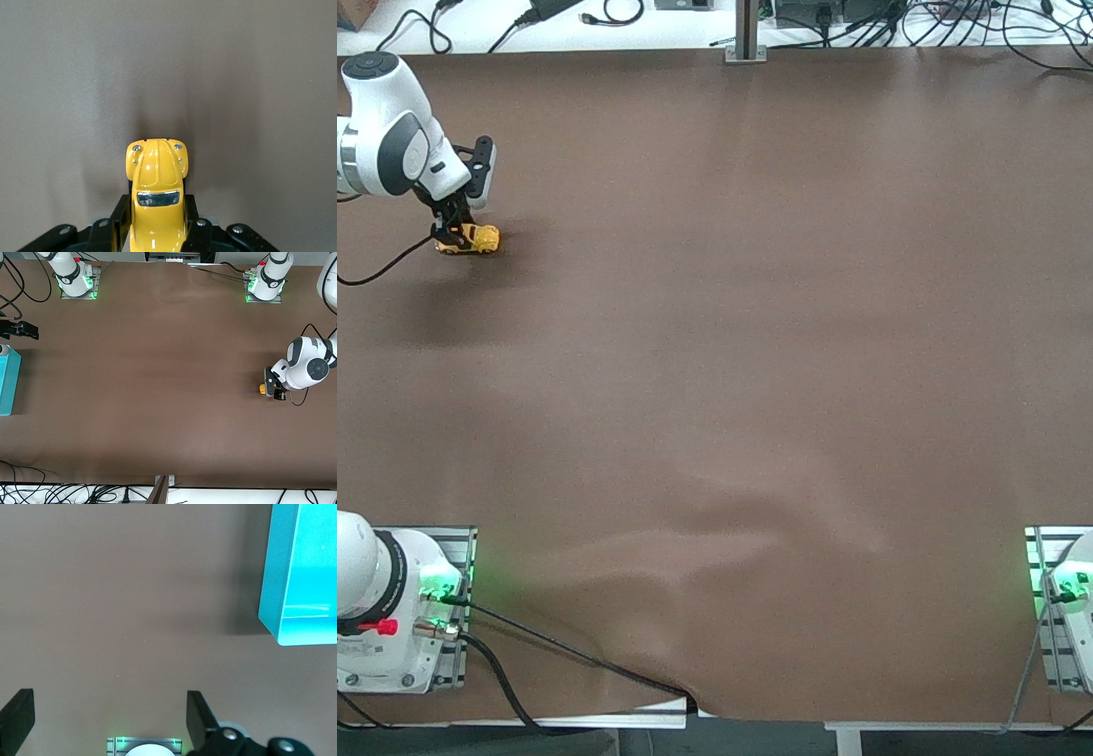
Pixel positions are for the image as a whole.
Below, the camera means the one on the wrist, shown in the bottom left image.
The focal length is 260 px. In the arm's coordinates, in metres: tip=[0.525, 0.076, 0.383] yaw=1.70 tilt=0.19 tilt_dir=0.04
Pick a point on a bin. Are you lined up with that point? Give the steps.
Bin: at (283, 574)
Where the gripper would land: (126, 574)
Gap right in the picture ≈ 0.278 m
Gap up in the picture ≈ 0.015 m
Picture right, in the arm's axes = (cos(yaw), sin(yaw)) = (cos(1.70), sin(1.70)) = (-0.129, 0.992)
Picture up, in the arm's axes = (-sin(yaw), cos(yaw)) = (-0.992, -0.129)
Move = gap right × picture right + gap up × picture up = 0.278 × (-0.129, 0.992) + 0.015 × (-0.992, -0.129) = (-0.051, 0.274) m
Goal = tip + move = (0.525, 0.076) + (-0.051, 0.274) = (0.474, 0.350) m
Distance to move = √((-0.051)² + 0.274²) = 0.279 m
Lined up (within 0.02 m)? 0.279 ≥ 0.02, so no
